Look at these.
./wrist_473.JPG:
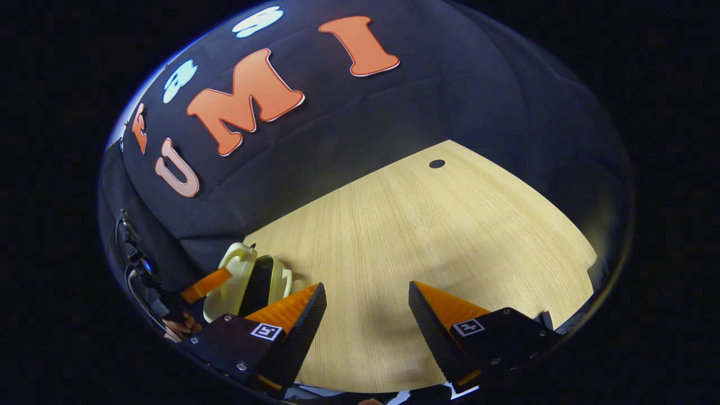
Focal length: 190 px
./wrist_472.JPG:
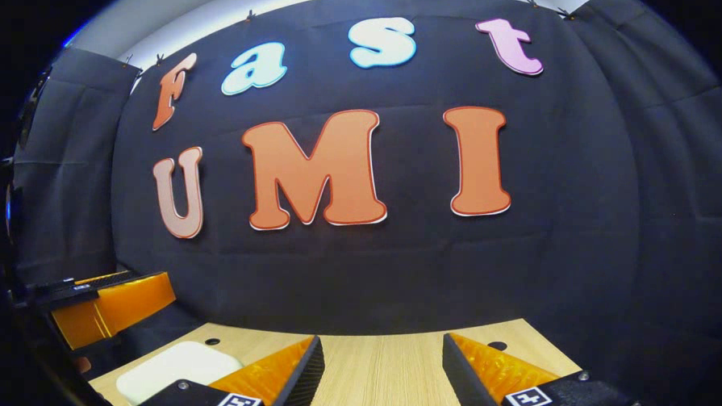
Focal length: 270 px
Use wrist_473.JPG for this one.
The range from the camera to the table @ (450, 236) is 0.309 meters.
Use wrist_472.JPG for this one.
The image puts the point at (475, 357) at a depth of 0.096 meters.
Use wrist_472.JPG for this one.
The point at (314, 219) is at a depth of 0.585 meters.
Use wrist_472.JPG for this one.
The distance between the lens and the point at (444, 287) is 0.567 meters.
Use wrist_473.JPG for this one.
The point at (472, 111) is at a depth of 0.467 meters.
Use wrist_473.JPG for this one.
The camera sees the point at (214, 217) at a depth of 0.597 meters.
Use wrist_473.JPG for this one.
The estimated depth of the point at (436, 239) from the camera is 0.321 meters.
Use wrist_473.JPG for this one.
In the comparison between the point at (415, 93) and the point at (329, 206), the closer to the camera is the point at (415, 93).
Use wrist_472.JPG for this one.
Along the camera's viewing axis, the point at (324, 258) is 0.590 meters out.
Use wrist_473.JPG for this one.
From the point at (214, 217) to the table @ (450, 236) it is 0.865 meters.
